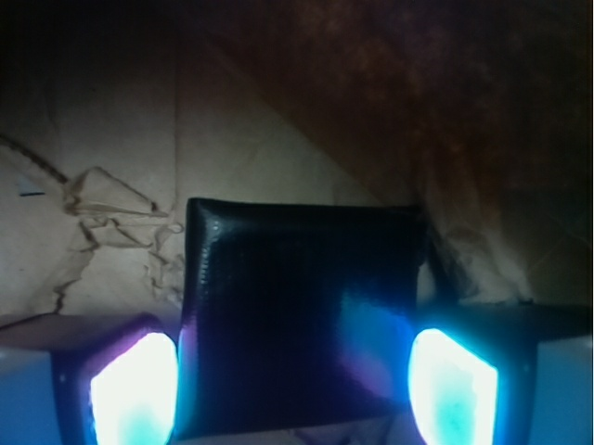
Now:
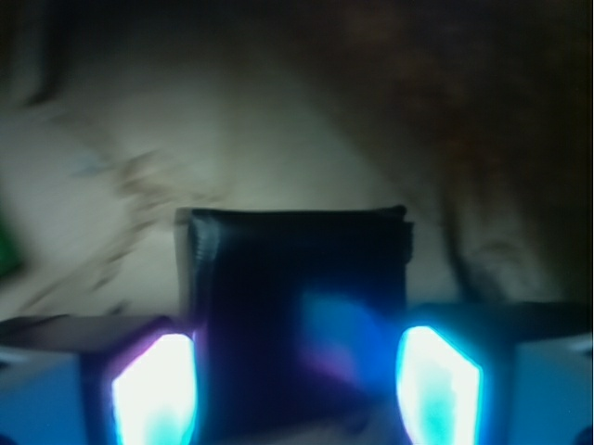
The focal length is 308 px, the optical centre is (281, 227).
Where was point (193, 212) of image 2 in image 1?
moved
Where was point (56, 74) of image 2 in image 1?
out of view
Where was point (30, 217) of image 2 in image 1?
out of view
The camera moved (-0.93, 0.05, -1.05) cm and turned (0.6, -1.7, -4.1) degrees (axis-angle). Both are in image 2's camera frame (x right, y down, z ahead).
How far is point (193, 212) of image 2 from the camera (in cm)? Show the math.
In image 1: it moved, so can't triangulate
Depth ≈ 8.8 cm
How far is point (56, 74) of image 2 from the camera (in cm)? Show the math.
In image 1: out of view, so can't triangulate
Depth ≈ 8.3 cm
